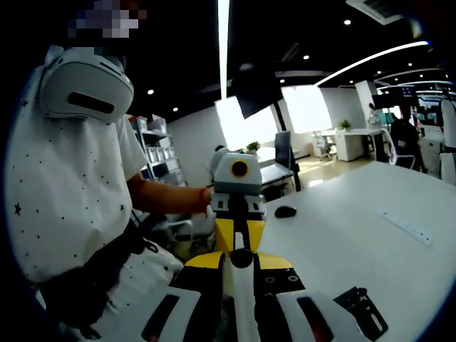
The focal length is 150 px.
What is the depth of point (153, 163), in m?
2.023
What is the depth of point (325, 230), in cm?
45.4
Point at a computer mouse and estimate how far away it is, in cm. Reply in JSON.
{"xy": [286, 211], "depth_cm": 63.6}
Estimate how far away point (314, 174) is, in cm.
320.8
